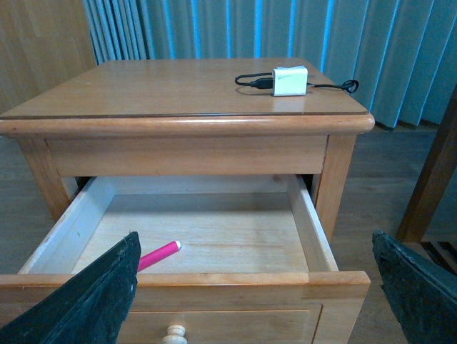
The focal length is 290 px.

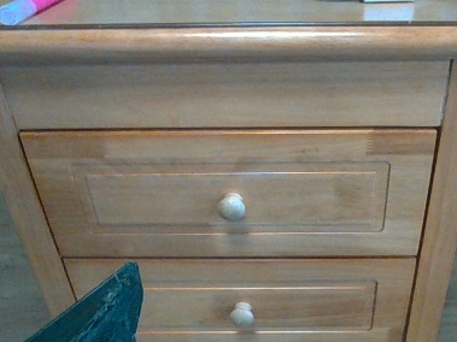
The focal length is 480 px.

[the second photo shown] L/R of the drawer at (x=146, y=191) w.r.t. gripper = Left.
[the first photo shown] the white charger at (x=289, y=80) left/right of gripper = Right.
